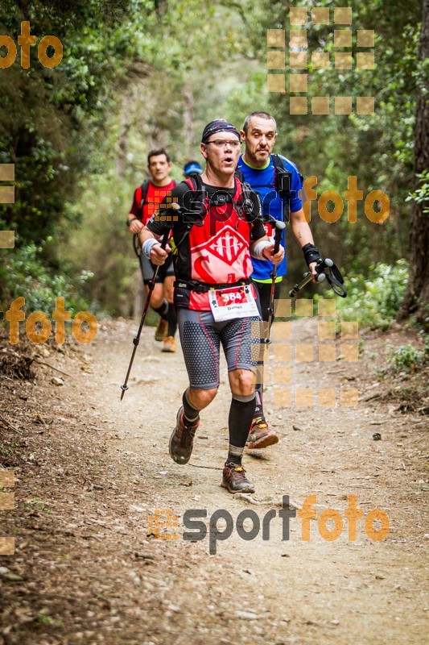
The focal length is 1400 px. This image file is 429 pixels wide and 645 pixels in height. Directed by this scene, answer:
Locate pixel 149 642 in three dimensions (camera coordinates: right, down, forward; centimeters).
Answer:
(-26, 129, 563)

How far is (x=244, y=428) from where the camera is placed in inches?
406

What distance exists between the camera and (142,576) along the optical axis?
22.3 feet

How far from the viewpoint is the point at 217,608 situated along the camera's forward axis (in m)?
6.49

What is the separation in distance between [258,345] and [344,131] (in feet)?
90.4

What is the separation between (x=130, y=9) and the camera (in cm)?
1755

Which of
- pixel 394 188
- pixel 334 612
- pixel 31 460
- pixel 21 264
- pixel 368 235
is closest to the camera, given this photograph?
pixel 334 612

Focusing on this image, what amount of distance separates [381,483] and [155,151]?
27.0 feet

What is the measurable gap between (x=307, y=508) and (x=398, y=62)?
14.6 meters

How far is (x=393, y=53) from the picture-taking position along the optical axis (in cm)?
2491

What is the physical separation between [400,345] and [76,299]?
902cm

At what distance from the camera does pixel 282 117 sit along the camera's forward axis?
45.4 metres

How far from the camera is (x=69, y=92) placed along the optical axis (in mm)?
19828

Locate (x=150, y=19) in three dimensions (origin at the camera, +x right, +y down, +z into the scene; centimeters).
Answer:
(-139, -662, 3067)

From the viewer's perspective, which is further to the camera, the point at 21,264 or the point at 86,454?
the point at 21,264

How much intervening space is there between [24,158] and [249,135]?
39.1 ft

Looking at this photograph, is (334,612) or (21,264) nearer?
(334,612)

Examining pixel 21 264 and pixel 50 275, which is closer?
pixel 21 264

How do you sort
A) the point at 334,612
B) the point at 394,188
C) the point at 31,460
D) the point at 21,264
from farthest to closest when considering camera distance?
1. the point at 394,188
2. the point at 21,264
3. the point at 31,460
4. the point at 334,612

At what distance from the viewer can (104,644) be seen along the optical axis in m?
5.53

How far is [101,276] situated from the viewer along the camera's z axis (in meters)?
52.0

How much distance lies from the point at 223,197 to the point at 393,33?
16653mm

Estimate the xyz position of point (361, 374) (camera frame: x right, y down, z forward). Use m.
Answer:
(1.91, 0.67, 18.19)
